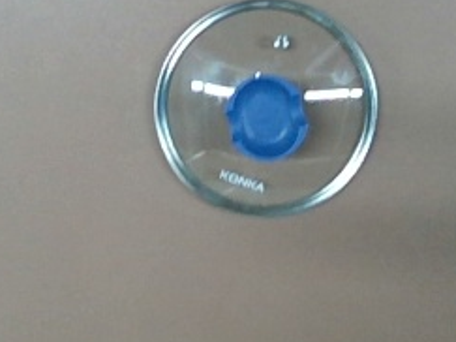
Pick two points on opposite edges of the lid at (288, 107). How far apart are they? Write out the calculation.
Real span ≈ 17.3 cm
Edge pixels: (156, 107), (378, 107)
Span in pixels = 378 − 156 = 222 px
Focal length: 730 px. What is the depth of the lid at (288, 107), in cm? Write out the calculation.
Depth = focal length × real span / span in pixels = 730 × 17.3 / 222 = 56.9 cm
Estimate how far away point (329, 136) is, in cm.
57.3
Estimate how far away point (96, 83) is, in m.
0.580
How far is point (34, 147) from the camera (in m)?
0.591
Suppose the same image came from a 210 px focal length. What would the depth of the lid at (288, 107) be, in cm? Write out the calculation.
Depth = focal length × real span / span in pixels = 210 × 17.3 / 222 = 16.4 cm
